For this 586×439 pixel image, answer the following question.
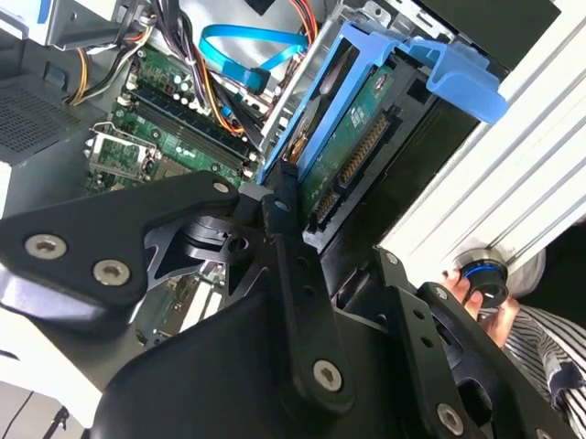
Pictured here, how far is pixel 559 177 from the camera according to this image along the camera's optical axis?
0.418 m

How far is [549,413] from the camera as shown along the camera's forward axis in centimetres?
8.5

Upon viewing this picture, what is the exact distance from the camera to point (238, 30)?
0.248 meters

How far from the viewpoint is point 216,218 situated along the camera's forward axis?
4.05 inches

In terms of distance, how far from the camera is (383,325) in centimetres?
9.5

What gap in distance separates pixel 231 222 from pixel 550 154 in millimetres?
438

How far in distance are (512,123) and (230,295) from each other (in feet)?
1.334

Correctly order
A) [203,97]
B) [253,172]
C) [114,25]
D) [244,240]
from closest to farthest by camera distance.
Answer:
[244,240] → [114,25] → [203,97] → [253,172]

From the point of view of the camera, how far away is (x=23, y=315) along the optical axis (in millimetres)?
61

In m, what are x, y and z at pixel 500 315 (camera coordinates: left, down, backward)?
(-0.276, 0.130, -0.475)

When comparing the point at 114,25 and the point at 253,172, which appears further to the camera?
the point at 253,172

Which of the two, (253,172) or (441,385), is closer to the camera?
(441,385)

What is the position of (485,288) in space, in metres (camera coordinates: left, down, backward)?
(-0.241, 0.088, -0.448)

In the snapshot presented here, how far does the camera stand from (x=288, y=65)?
0.334 meters

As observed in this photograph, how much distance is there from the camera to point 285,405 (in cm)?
6.1

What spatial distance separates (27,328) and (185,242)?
45 mm

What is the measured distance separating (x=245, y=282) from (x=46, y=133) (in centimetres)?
32.7

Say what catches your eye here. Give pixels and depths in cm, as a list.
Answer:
- round blue-ringed knob (484, 275): 45.1 cm
